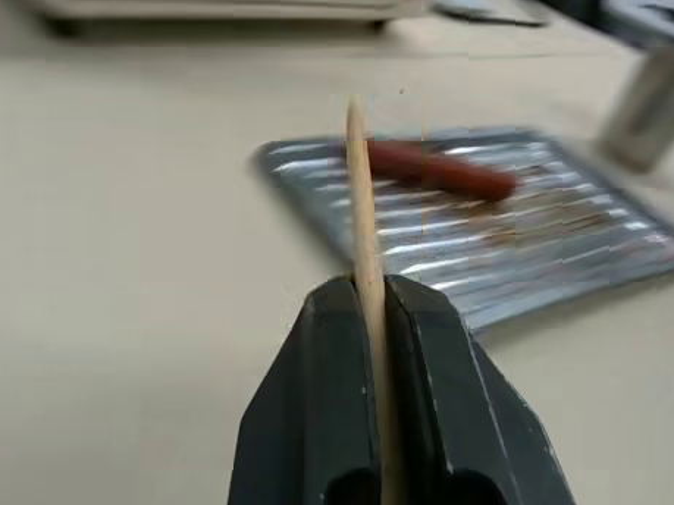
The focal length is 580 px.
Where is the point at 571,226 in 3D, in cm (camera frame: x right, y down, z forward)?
(12.5, -1.3, 31.1)

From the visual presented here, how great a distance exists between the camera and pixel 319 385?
0.212ft

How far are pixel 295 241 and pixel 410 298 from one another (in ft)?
0.519

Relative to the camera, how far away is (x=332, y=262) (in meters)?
0.232

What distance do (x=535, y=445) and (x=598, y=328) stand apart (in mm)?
199

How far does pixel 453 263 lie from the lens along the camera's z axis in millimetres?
251

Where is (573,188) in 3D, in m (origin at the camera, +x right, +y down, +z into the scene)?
(0.143, -0.039, 0.354)

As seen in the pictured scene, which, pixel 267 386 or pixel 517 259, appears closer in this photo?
pixel 267 386

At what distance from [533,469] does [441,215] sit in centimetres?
22.8

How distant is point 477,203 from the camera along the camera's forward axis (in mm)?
305

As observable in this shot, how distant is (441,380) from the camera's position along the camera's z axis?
0.214ft

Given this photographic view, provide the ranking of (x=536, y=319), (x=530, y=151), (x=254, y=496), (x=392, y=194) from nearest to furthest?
(x=254, y=496) → (x=536, y=319) → (x=392, y=194) → (x=530, y=151)

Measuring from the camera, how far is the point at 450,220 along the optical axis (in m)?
0.281

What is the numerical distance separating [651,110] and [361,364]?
16.85 inches

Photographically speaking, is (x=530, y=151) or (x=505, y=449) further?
(x=530, y=151)

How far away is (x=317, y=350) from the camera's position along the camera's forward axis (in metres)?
0.069

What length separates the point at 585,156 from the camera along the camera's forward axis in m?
0.415

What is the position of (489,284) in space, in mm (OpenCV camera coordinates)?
(64, 14, 246)

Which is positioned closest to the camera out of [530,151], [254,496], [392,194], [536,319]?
[254,496]

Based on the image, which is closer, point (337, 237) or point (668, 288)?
point (337, 237)

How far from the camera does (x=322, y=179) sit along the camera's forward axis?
0.891ft

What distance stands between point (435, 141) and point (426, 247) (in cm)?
11.2

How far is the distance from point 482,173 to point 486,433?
0.262 metres
